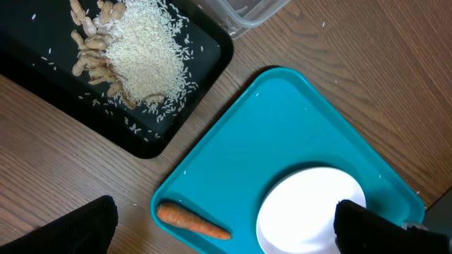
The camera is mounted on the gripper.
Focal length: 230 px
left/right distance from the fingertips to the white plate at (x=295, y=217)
Right by 11.6 cm

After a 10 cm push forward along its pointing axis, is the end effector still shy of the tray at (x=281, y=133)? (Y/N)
Y

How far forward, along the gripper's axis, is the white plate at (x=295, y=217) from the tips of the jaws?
20.7 cm

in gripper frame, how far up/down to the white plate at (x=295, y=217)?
Down by 23.2 cm

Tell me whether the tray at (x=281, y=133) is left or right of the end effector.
Right

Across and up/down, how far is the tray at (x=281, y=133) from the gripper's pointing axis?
Right by 8.2 cm and down by 8.8 cm

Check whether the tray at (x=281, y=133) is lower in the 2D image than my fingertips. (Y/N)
N

